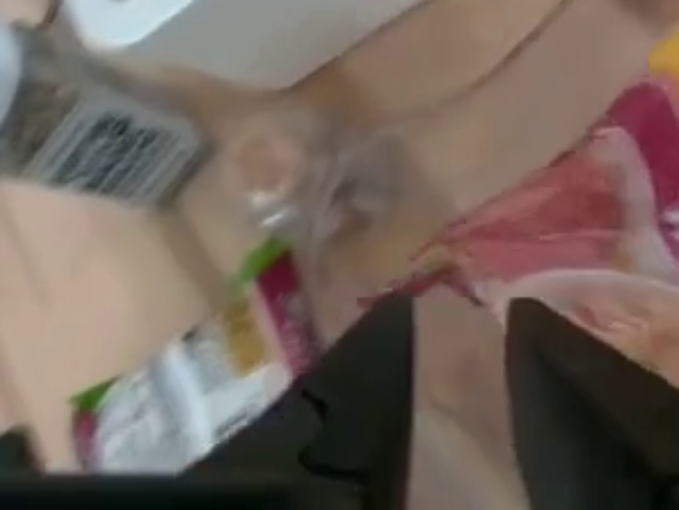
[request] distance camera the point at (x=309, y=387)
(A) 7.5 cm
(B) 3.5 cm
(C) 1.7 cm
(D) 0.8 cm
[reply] A
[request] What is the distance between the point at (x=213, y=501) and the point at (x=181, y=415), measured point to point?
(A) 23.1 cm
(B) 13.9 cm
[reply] A
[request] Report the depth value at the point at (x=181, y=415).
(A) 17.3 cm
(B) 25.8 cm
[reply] B
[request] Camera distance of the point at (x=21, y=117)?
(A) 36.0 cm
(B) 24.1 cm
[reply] B
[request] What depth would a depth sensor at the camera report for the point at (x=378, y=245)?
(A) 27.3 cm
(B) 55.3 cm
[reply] A
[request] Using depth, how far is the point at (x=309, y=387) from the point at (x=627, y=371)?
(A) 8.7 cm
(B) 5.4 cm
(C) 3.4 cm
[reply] C
